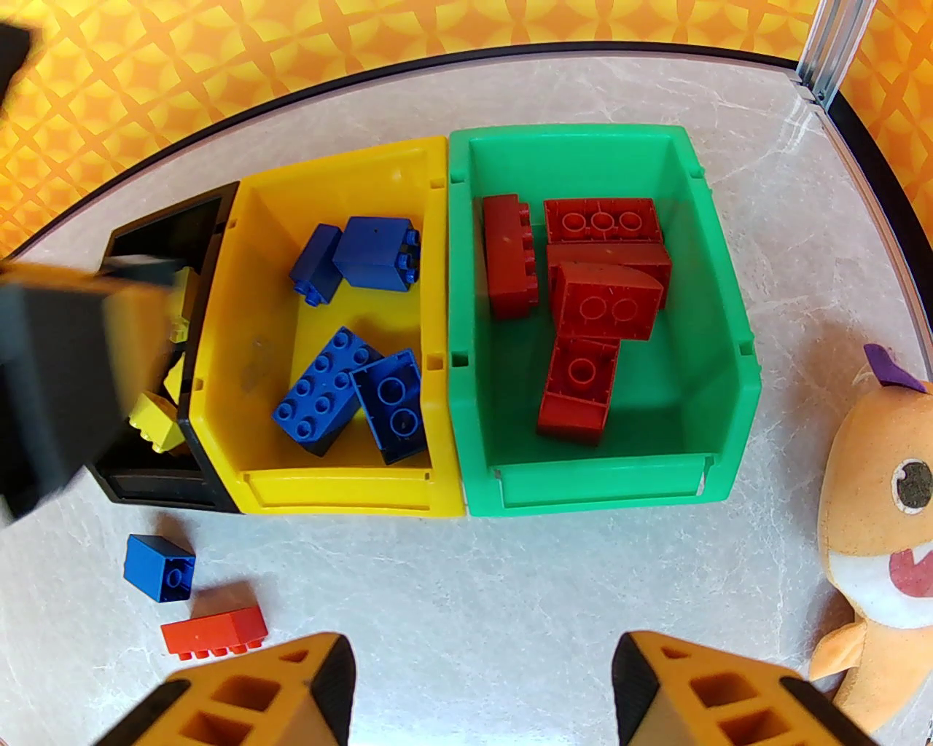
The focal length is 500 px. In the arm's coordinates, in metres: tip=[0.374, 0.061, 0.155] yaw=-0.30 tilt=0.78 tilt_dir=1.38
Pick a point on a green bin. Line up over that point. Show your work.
Green bin: pixel (605, 488)
Spot straight below the gripper: (509, 587)
Offset right in the image ~ 0.043 m
Offset up in the image ~ 0.044 m
Image right, in the arm's axes = (cos(yaw), sin(yaw)) = (cos(-0.30), sin(-0.30)) = (0.955, -0.296)
Image up, in the arm's axes = (-sin(yaw), cos(yaw)) = (0.296, 0.955)
Move = offset right * image right + offset up * image up = 0.043 * (0.955, -0.296) + 0.044 * (0.296, 0.955) = (0.054, 0.029) m
Goal = tip + move = (0.374, 0.061) + (0.054, 0.029) = (0.428, 0.090) m
Length of the move = sqrt(0.054**2 + 0.029**2) = 0.061 m
Lined up to begin with (within 0.02 m)? 0.061 >= 0.02, so no
